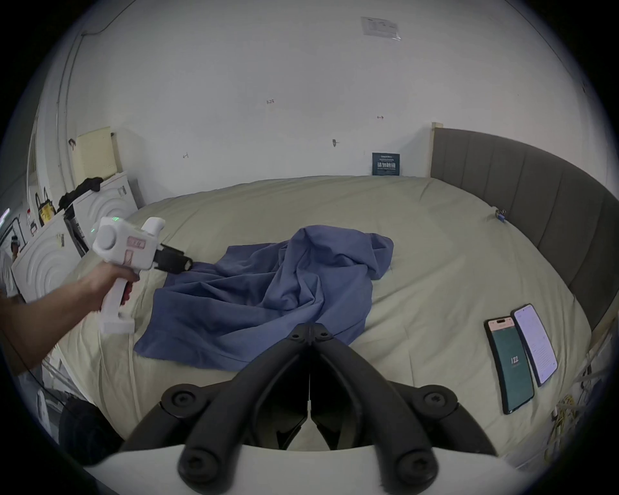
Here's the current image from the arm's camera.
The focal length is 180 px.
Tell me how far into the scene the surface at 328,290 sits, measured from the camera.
roughly 24.0 cm
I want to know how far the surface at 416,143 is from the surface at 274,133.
roughly 84.2 cm
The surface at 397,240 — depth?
roughly 37.8 cm
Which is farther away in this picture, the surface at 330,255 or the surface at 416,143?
the surface at 416,143
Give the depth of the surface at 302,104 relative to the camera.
roughly 80.1 cm
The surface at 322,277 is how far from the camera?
roughly 25.2 cm
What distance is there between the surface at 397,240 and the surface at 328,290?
roughly 23.1 cm
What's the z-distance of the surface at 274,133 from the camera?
roughly 89.5 cm
